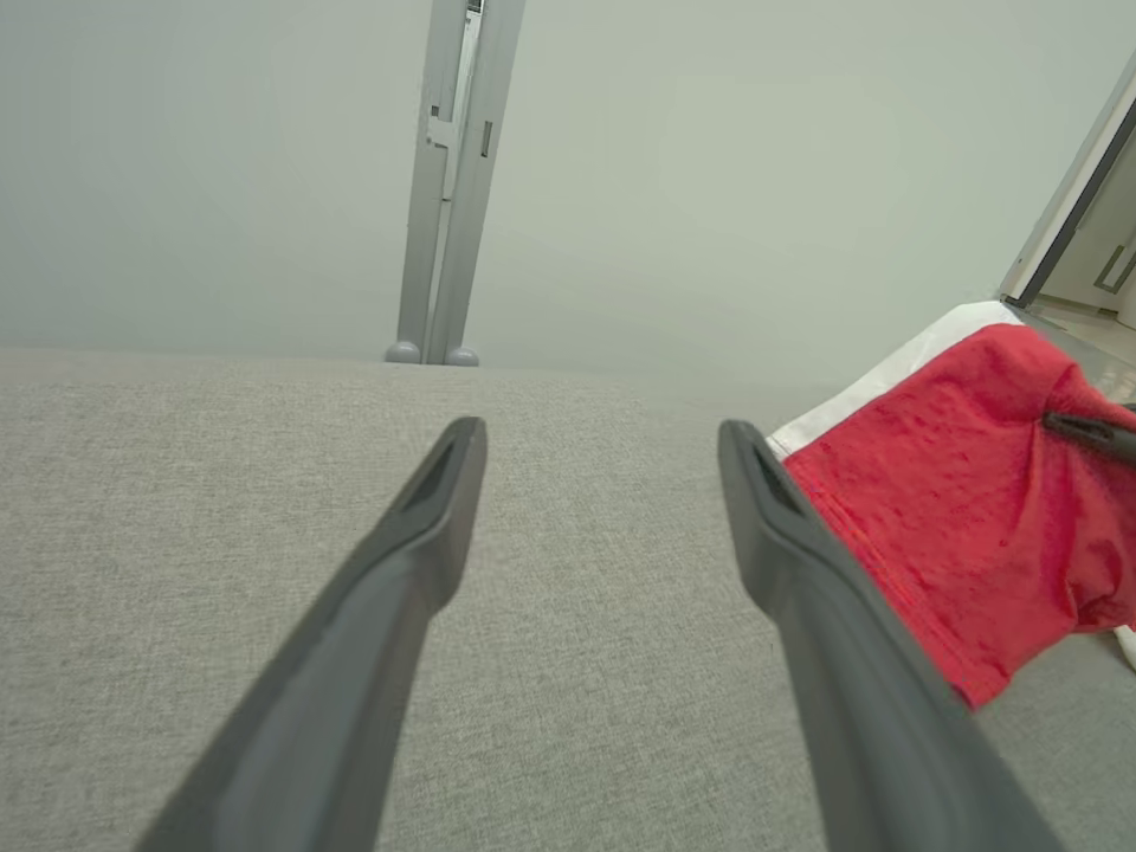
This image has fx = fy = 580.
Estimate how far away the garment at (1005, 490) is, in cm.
26.1
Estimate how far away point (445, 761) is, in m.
0.176
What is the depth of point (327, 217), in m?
0.598
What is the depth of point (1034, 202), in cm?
95.6
